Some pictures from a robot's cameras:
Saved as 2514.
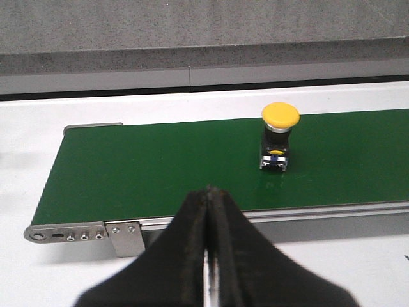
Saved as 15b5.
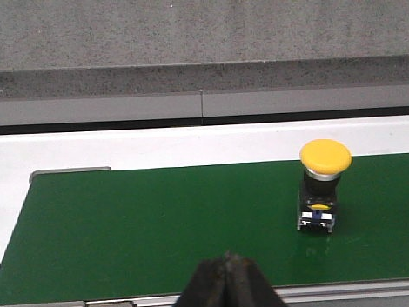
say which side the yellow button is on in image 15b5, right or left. right
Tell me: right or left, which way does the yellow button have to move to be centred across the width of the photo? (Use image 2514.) left
